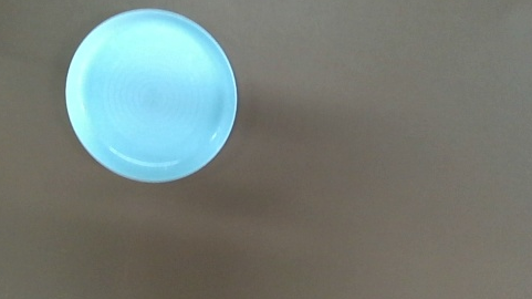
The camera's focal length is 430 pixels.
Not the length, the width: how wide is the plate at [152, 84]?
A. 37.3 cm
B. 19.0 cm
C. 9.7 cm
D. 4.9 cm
B
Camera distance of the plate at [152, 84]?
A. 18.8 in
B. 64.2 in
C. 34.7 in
A
